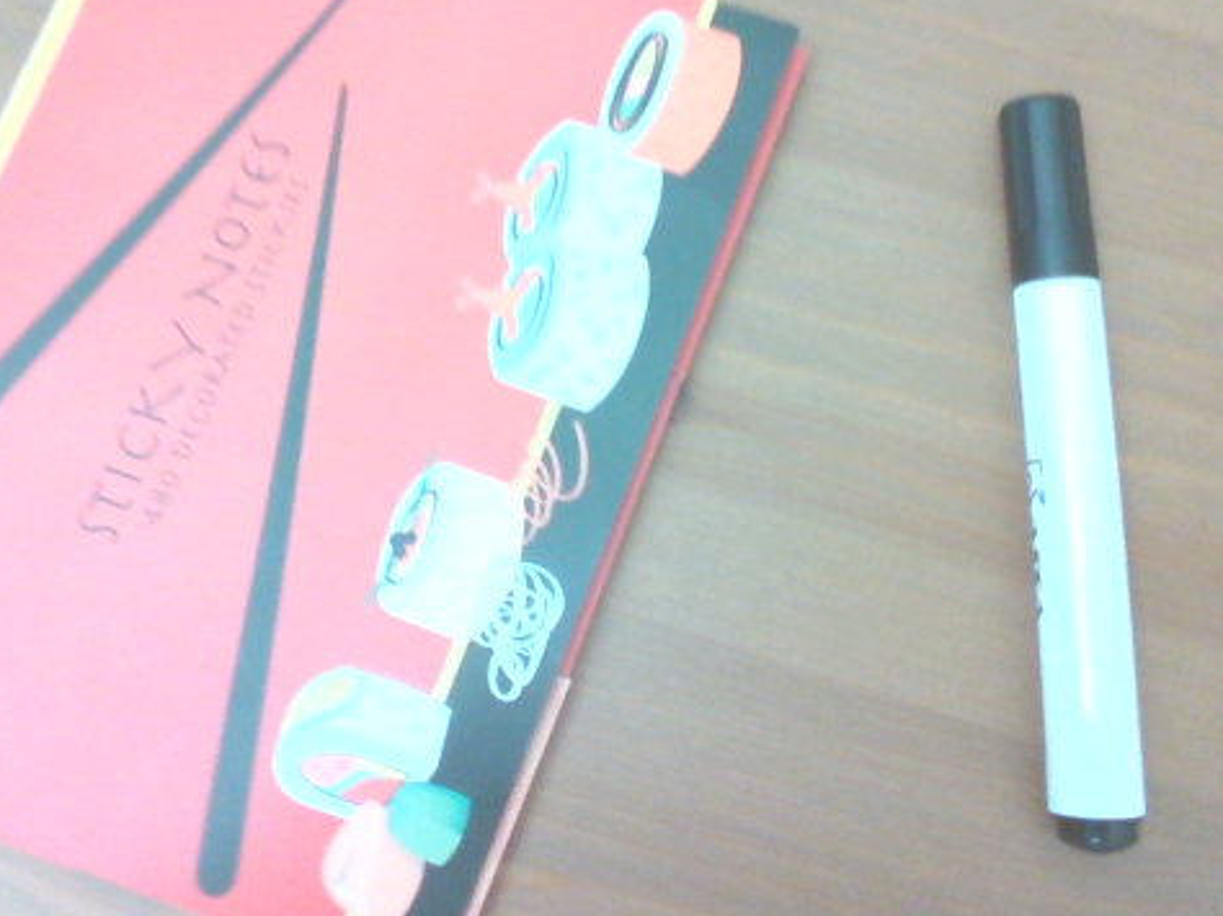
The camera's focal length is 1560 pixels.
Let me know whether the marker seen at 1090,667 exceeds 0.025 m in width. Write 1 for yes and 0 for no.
0
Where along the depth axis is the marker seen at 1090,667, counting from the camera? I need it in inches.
about 10.3 in
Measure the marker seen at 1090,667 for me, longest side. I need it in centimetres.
about 12.9 cm
